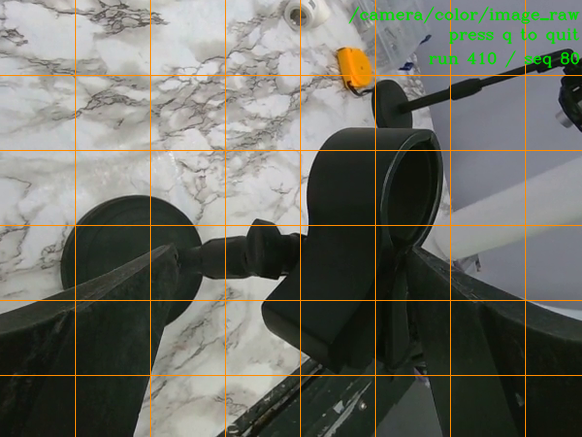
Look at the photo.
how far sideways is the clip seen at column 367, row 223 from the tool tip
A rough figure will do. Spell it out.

Right three centimetres.

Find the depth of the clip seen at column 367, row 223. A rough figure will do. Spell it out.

Fourteen centimetres.

